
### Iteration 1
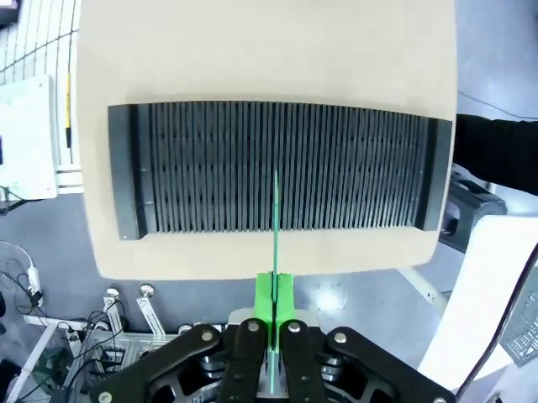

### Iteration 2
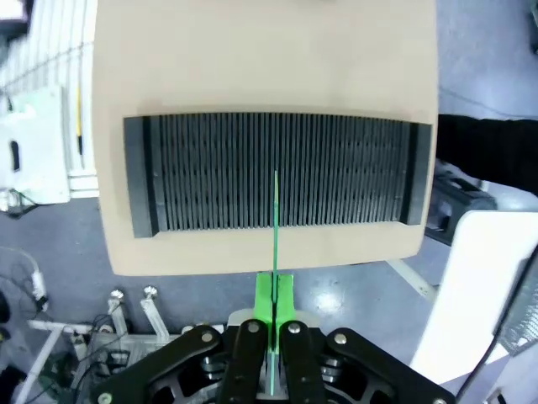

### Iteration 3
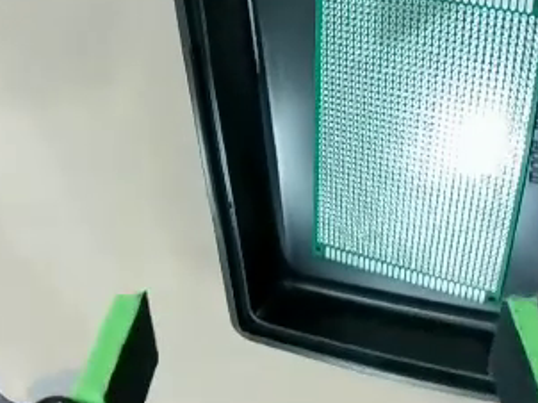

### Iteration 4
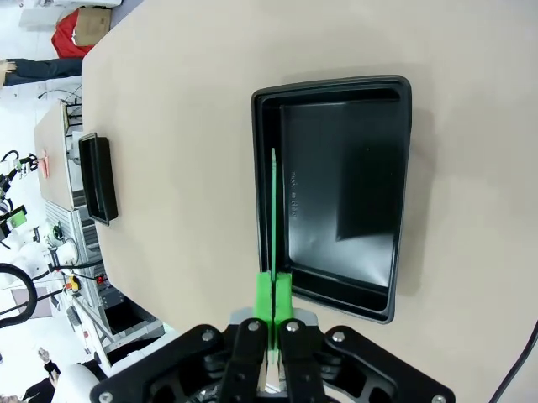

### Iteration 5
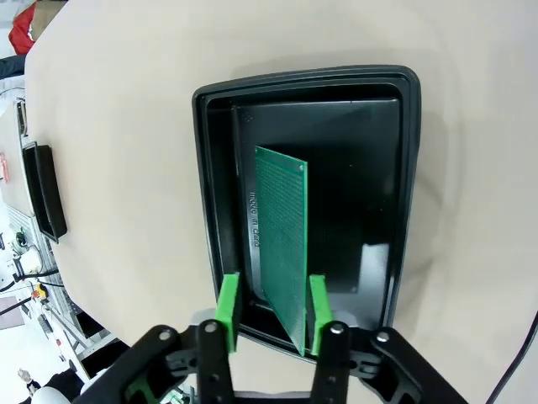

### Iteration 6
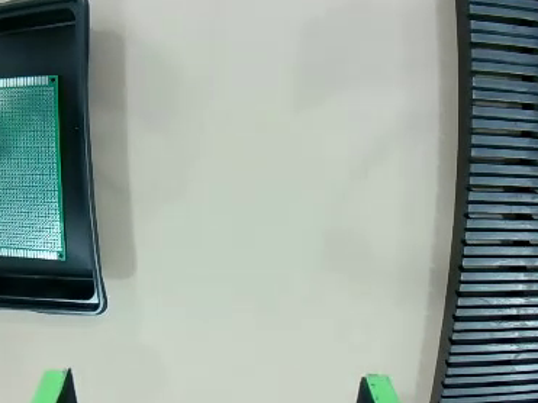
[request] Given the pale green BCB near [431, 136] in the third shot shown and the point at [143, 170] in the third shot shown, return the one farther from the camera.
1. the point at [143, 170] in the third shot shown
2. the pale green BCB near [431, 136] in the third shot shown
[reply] 1. the point at [143, 170] in the third shot shown
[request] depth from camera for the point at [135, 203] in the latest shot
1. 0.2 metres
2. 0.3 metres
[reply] 2. 0.3 metres
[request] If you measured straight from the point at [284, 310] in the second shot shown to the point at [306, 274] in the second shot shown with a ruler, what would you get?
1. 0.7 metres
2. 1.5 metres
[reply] 2. 1.5 metres
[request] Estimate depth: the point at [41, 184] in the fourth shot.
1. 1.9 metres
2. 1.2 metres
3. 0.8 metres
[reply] 1. 1.9 metres
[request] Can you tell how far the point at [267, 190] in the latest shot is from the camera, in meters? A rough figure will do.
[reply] 0.3 metres
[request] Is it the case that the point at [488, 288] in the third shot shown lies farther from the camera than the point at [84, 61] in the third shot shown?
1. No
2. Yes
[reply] 1. No
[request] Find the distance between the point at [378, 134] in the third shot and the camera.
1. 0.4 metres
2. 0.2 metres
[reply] 2. 0.2 metres
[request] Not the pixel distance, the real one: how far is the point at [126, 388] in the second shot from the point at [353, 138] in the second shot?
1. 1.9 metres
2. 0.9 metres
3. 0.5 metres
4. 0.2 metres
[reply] 3. 0.5 metres
